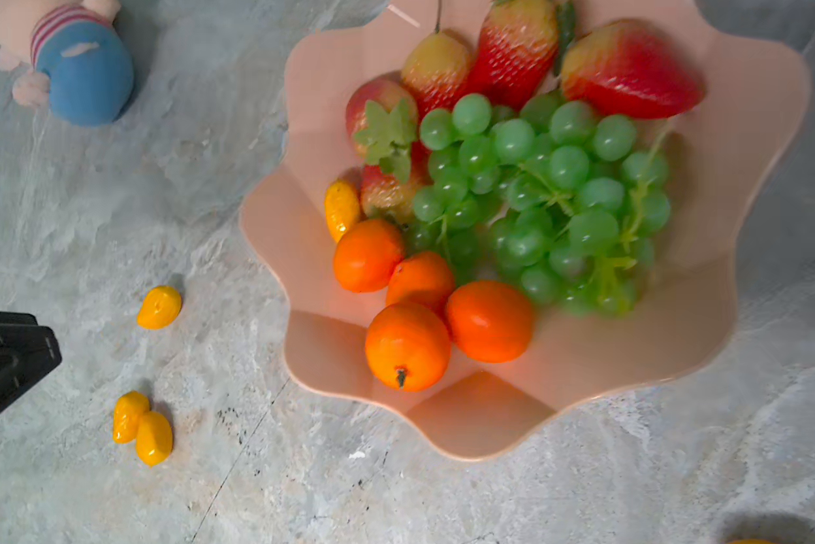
With pixel x growing to the right, is the x of the tangerine at (487, 308) minus the x of the pink plush doll positive or negative?
[A] negative [B] positive
[B]
Counting objects from the left edge of the photo, would the pink plush doll be counted before the tangerine at (487, 308)?
[A] yes [B] no
[A]
If a depth image from this camera shows near things brighter, would the pink plush doll appear darker than the tangerine at (487, 308)?
[A] yes [B] no
[A]
To fix the centring error on the fruit bowl at (591, 357), should the camera be rotated right or left?
[A] left [B] right
[B]
Looking from the bottom of the picture upward, is the tangerine at (487, 308) seen later than the pink plush doll?
[A] yes [B] no
[B]
Would the tangerine at (487, 308) lead if the pink plush doll and the tangerine at (487, 308) got reeled in toward the camera together?
[A] yes [B] no
[A]
